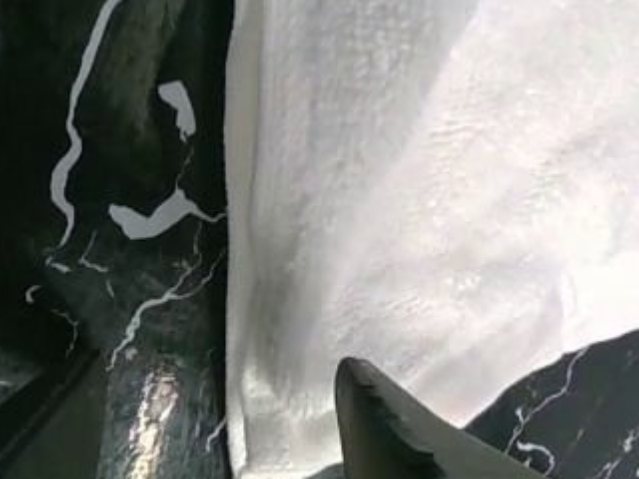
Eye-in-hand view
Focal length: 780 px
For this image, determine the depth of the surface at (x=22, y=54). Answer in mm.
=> ~109 millimeters
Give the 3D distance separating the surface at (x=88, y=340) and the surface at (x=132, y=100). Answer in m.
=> ~0.048 meters
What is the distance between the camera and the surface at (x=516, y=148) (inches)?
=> ~6.9 inches
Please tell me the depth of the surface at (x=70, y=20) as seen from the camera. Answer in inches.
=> ~4.4 inches
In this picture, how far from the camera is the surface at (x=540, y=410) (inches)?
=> ~10.3 inches
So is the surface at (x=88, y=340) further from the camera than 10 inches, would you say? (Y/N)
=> N
